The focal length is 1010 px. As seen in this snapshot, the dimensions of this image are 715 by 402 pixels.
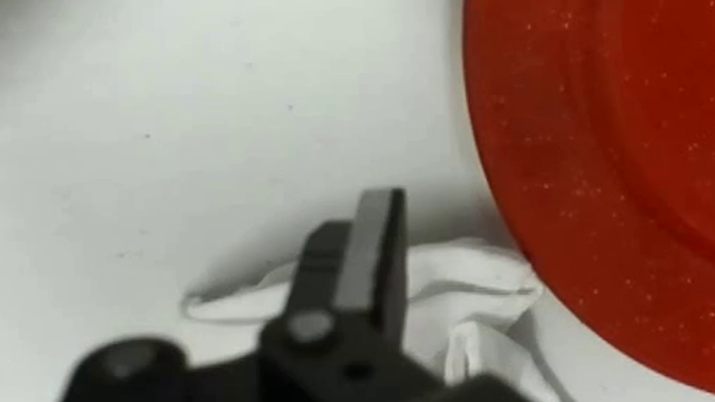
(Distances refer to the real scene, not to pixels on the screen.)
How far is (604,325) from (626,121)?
62 millimetres

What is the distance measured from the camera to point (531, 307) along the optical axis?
32.6cm

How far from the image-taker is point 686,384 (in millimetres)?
314

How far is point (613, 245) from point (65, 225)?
160 millimetres

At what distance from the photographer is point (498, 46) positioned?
0.265 meters

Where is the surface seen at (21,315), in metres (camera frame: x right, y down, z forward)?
(-0.098, 0.033, 0.318)

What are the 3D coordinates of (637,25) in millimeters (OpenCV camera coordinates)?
(80, -50, 278)

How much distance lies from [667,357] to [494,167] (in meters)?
0.089

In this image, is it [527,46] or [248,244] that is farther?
[248,244]

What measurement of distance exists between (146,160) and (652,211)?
5.89 inches

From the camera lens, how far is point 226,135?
0.296 metres

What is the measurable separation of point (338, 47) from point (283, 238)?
62 millimetres

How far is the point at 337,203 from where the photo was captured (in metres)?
0.306

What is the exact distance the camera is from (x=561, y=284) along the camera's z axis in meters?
0.294

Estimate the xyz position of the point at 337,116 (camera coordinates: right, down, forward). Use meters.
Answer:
(-0.005, -0.025, 0.295)

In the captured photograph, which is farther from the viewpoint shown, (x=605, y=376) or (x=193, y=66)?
(x=605, y=376)

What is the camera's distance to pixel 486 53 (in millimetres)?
265

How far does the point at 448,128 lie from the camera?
0.980ft

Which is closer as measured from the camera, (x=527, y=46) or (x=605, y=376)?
(x=527, y=46)

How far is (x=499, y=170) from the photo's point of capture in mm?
277

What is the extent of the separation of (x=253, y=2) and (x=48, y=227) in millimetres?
89
